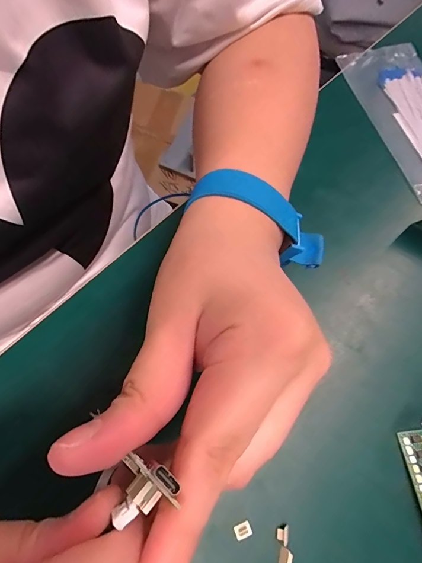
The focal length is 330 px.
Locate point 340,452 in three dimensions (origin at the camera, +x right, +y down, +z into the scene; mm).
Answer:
(73, 96, 186)

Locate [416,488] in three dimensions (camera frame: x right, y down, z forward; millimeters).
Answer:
(110, 111, 178)

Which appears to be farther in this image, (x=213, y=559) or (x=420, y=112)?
(x=420, y=112)

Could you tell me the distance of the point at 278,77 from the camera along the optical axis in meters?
0.210

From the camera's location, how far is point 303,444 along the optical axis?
0.611 ft

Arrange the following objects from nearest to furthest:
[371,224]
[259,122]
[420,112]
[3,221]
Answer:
[3,221] → [259,122] → [371,224] → [420,112]

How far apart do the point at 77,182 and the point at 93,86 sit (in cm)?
4.9

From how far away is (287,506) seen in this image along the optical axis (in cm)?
17.3

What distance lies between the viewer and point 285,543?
6.46 inches

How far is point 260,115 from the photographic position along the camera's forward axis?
22.3 centimetres

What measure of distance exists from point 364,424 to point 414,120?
0.257 metres

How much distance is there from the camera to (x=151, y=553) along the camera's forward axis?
0.085m

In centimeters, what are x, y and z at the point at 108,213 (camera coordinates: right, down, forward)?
(-8.1, -5.4, 26.2)

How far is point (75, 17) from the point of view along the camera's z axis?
0.485 ft

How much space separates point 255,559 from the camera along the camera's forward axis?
6.41 inches

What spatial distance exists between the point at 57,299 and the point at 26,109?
162 mm

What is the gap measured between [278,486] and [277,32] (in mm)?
280

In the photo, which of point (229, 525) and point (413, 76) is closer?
point (229, 525)

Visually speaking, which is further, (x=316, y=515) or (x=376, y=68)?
(x=376, y=68)

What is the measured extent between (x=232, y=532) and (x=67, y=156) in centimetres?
20.9

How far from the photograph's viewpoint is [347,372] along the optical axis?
0.665 feet

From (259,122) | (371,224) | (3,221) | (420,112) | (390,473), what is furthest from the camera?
(420,112)

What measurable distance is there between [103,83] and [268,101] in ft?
0.348
